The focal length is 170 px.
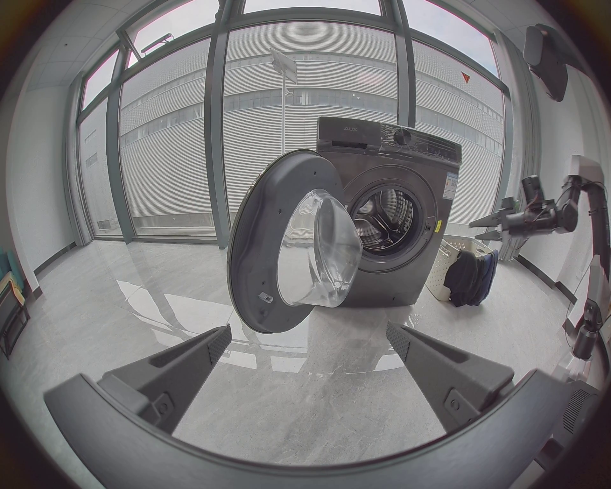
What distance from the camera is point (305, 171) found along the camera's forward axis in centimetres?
29.5

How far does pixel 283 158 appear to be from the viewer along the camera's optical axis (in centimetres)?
26.6

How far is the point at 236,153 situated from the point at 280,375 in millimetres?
1452

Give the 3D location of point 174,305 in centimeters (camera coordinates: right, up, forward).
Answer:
(-73.0, -34.4, 75.1)

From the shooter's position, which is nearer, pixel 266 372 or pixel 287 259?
pixel 287 259

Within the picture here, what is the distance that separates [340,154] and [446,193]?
45.6cm

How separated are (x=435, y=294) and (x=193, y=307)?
4.629ft

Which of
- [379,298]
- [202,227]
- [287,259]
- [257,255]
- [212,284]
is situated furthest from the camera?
[202,227]

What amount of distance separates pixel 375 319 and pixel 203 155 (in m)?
1.69

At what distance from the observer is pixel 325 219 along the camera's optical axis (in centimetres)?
31.9

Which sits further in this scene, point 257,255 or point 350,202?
point 350,202

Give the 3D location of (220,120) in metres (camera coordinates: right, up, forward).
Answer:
(-0.664, 0.971, 1.026)

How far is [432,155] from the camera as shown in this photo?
460 millimetres

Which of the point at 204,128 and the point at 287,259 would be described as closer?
the point at 287,259

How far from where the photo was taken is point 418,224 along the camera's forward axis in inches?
23.30

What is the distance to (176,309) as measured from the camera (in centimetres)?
72.6

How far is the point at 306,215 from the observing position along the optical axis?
29.7 centimetres

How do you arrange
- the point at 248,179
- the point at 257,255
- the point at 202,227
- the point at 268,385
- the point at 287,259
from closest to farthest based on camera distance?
the point at 257,255 < the point at 287,259 < the point at 268,385 < the point at 248,179 < the point at 202,227

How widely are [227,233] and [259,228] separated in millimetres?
1320

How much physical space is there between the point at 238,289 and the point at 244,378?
49.5 centimetres

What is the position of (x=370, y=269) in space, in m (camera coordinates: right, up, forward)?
(0.283, -0.108, 0.686)

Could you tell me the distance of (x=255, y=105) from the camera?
998 millimetres

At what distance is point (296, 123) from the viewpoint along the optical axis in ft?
3.46
